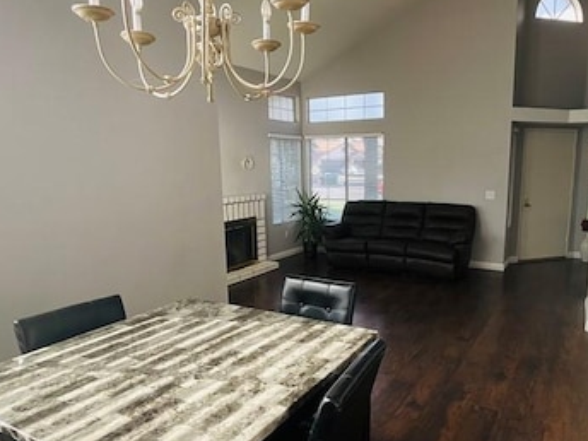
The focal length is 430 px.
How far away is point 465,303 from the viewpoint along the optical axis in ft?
15.1

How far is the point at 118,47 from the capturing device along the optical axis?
292 centimetres

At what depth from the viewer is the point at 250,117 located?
6.36 meters

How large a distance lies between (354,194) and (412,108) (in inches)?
63.7

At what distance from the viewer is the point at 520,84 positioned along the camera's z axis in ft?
18.8

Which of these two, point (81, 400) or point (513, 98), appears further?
point (513, 98)

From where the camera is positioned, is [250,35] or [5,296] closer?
[5,296]

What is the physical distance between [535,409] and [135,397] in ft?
7.99

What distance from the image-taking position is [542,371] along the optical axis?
3042 mm

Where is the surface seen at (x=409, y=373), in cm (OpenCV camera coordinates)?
(89, 116, 313)

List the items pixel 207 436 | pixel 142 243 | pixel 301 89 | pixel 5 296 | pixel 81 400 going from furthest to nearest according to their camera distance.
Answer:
pixel 301 89
pixel 142 243
pixel 5 296
pixel 81 400
pixel 207 436

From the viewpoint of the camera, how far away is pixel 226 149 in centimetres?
607

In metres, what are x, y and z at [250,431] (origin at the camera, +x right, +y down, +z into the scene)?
(-0.11, 0.60, 1.23)

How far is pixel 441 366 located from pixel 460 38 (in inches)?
183

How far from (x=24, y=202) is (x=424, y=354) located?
2.92m

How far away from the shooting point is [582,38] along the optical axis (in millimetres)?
5791

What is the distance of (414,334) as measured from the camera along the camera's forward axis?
3.84 metres

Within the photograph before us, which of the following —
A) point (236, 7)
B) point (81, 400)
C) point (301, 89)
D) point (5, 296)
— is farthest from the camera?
point (301, 89)

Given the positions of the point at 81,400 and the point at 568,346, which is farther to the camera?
the point at 568,346

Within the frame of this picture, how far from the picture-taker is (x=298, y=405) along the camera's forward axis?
1.39 meters

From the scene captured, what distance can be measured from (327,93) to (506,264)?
387cm

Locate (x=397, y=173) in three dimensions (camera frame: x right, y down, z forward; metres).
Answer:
(1.64, -0.70, 6.57)

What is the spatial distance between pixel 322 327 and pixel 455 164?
481cm
